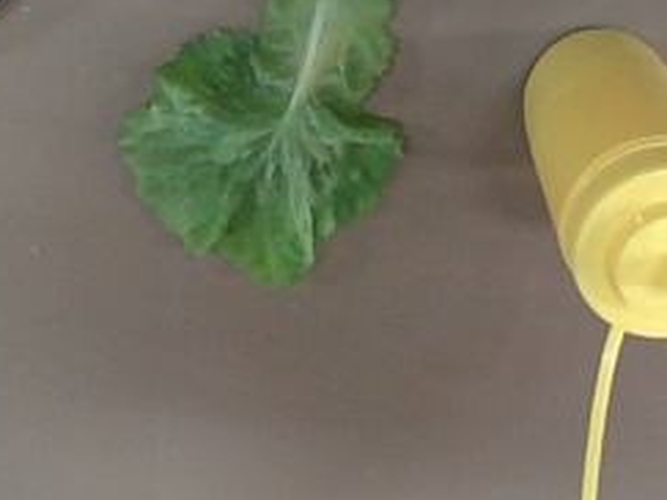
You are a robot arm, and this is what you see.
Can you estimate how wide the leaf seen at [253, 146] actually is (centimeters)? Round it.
14 cm.
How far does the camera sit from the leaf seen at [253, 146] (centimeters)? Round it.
48 cm.
